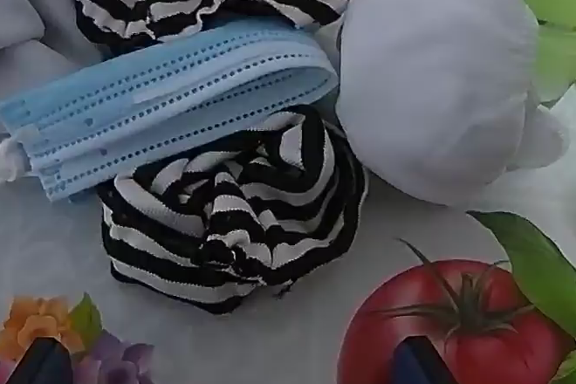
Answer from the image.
Would the mask be in the half of this photo touching the neighbouring image if the neighbour went on the left?
[A] yes
[B] no
A
Relative to the mask, is the camera's pointing error a leftward one?
[A] no
[B] yes
A
